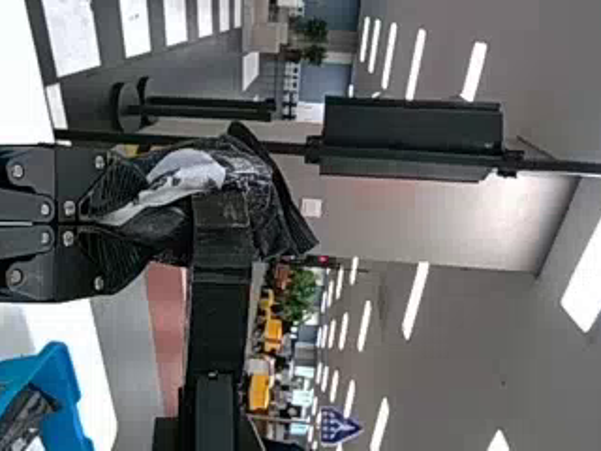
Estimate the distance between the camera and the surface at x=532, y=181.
8.1 feet
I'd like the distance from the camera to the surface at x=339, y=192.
8.3 feet
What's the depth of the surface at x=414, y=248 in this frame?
8.9 feet
